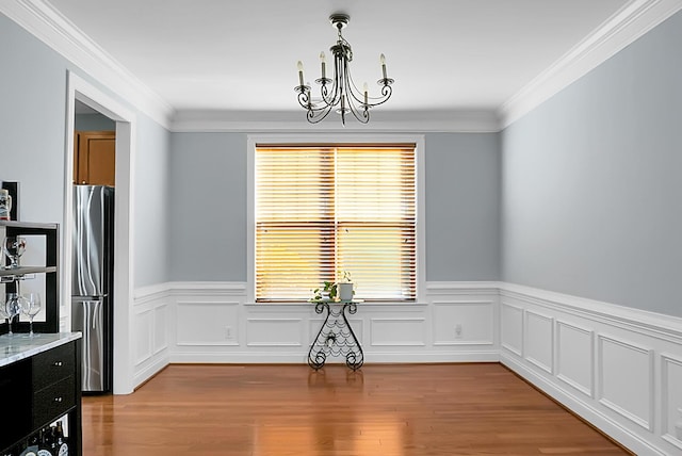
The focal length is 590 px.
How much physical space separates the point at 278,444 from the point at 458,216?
3.42 metres

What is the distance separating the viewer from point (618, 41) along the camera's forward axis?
3.75m

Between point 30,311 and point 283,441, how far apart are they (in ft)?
5.74

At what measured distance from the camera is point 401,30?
3.89 metres

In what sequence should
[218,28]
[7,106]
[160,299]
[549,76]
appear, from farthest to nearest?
1. [160,299]
2. [549,76]
3. [218,28]
4. [7,106]

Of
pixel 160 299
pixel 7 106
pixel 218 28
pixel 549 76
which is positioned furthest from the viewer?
pixel 160 299

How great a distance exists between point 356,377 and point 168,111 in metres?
3.27

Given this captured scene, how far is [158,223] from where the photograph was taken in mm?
5914

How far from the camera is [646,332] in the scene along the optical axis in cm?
343

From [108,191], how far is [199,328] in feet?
6.42

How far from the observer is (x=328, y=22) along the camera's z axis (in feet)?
12.3

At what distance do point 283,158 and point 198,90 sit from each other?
4.43ft

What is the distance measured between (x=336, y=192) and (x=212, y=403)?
8.61ft

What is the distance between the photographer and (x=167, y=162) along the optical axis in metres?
6.25

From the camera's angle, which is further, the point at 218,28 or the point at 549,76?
the point at 549,76

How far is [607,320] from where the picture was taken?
3.88 metres

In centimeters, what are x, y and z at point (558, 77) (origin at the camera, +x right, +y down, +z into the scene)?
(173, -119, 470)

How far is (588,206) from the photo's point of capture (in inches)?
165

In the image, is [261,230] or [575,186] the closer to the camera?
[575,186]

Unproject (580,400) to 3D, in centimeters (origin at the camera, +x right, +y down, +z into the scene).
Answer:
(174, 125, 432)

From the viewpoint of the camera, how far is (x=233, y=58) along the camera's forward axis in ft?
14.7

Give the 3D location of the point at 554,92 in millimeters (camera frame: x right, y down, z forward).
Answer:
(1737, -1104, 4820)
